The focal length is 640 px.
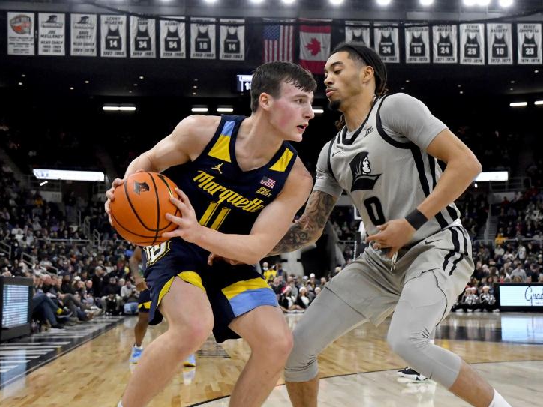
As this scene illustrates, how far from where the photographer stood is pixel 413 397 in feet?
17.6

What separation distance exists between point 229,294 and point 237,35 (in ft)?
62.7

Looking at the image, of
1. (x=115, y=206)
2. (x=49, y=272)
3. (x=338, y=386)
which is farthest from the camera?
(x=49, y=272)

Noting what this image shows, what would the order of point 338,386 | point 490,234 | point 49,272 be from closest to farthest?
point 338,386 → point 49,272 → point 490,234

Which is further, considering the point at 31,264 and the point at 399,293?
the point at 31,264

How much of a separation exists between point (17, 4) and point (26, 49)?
3069 millimetres

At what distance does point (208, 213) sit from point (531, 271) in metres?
22.5

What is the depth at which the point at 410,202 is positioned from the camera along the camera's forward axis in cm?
342

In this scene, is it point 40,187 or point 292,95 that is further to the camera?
point 40,187

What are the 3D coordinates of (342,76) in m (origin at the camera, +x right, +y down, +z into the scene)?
(0.41, -0.74, 3.72)

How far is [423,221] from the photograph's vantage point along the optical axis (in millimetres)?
3171

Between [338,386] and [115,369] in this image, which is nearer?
[338,386]

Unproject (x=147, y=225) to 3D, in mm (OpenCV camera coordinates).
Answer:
(-579, 101, 2974)

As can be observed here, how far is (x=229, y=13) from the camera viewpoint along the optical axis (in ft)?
80.6

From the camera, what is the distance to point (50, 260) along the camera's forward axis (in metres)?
22.1

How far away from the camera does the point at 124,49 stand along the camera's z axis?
2079 cm

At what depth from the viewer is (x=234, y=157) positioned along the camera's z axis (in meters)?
3.46

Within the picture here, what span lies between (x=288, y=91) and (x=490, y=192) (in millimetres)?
31755

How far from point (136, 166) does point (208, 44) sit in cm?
1880

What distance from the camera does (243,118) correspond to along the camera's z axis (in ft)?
12.1

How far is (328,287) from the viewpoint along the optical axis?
3.63 metres

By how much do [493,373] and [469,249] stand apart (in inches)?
155

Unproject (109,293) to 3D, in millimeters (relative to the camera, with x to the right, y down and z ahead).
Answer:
(-4997, 2783, 19728)
